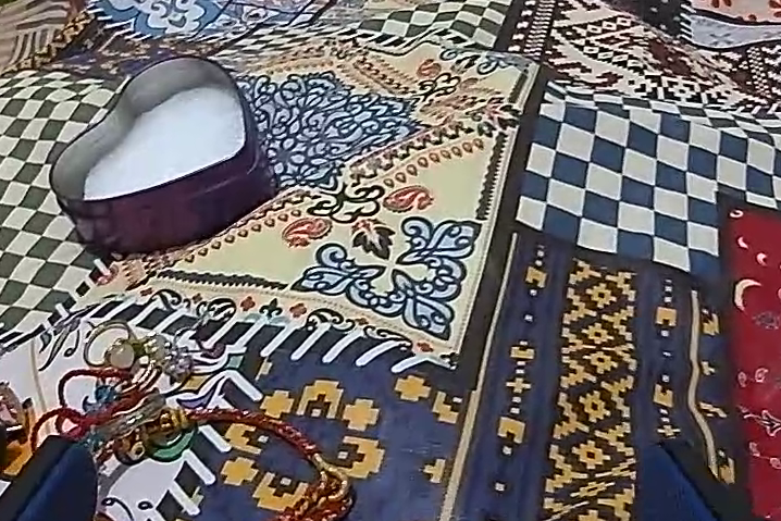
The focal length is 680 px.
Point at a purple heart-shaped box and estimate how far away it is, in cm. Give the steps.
Position in the image: (172, 164)
Opposite edges: (66, 213), (251, 111)
Size in pixels = √((251 - 66)² + (213 - 111)²) = 211 px
Physical size ≈ 9.5 cm
Depth = focal length · physical size / size in pixels = 680 · 9.5 / 211 = 30.6 cm
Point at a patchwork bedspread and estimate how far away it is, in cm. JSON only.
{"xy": [589, 208], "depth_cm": 25.1}
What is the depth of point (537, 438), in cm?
17.0
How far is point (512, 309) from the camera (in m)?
0.215
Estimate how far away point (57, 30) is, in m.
0.989
